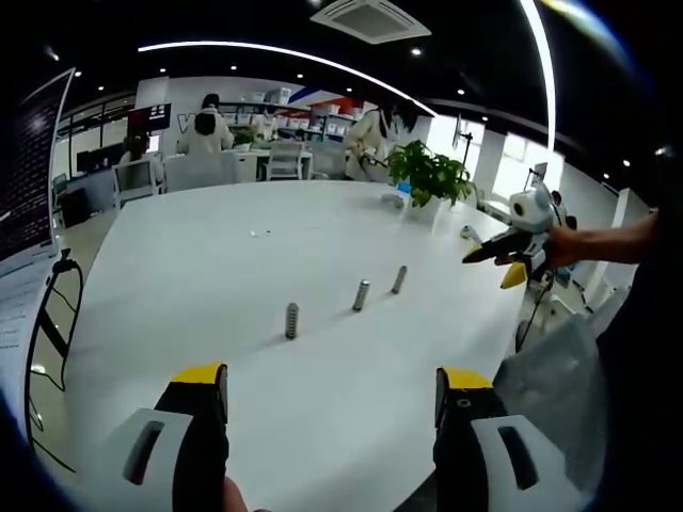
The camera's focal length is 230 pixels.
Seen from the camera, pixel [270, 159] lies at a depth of 2.72 m.
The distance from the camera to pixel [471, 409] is 0.06 m.
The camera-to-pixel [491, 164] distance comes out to 4.10 m.
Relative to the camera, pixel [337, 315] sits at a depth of 0.35 m.
